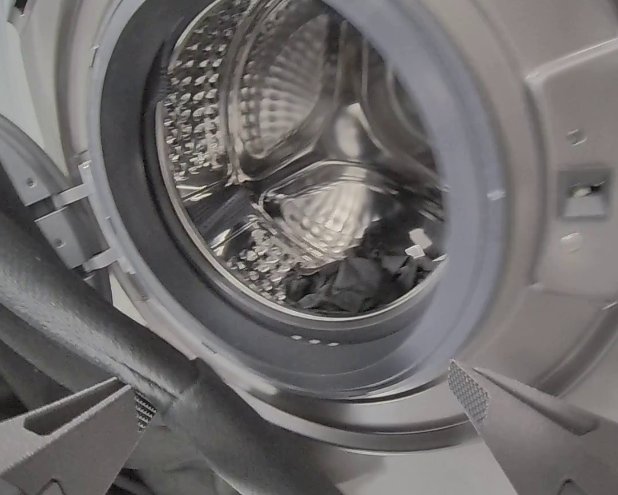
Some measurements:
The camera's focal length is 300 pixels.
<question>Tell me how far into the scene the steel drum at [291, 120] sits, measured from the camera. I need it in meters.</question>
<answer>0.441 m</answer>
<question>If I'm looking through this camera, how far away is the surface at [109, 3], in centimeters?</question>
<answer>14.5 cm</answer>
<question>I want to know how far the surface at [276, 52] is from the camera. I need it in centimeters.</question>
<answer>40.6 cm</answer>
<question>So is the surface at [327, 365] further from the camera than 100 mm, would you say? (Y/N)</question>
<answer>Y</answer>
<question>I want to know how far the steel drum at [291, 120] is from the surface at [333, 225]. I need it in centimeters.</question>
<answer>19.9 cm</answer>
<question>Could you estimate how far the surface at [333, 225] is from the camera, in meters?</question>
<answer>0.534 m</answer>
